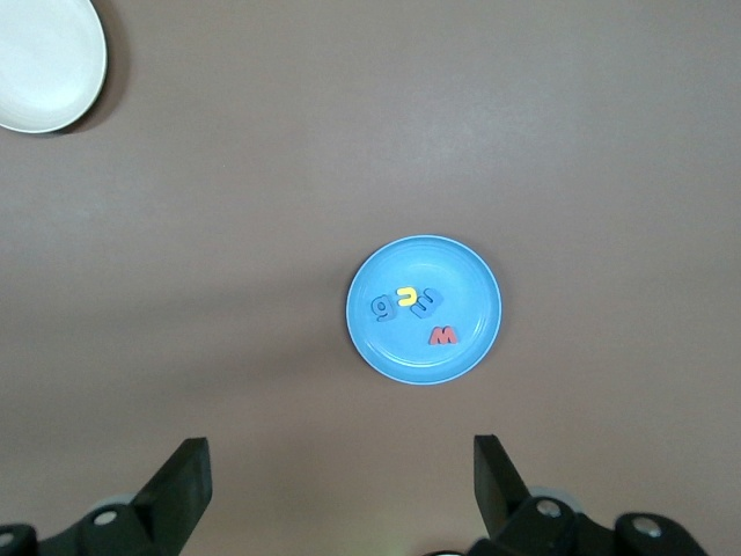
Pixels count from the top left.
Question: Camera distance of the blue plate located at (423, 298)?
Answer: Around 58.5 centimetres.

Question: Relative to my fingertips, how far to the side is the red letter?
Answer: 10.6 centimetres to the right, approximately.

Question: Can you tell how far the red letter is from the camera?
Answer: Looks like 59.4 centimetres.

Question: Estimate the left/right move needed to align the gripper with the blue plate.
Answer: Something like 8.0 centimetres to the right.

